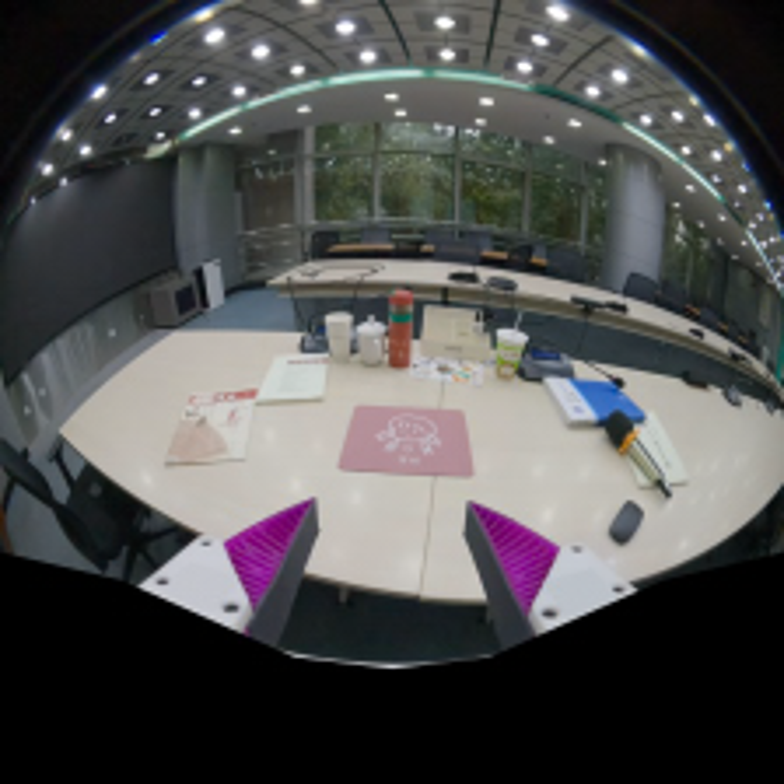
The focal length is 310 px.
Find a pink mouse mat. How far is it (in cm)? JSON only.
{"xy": [407, 439], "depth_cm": 64.0}
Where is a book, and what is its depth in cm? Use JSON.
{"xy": [218, 428], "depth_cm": 64.4}
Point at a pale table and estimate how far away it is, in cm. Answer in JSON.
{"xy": [351, 526], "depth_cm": 45.8}
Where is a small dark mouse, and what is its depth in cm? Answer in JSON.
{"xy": [628, 523], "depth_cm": 39.1}
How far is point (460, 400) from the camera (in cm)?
76.7
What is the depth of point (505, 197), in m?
4.359
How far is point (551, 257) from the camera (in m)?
2.824
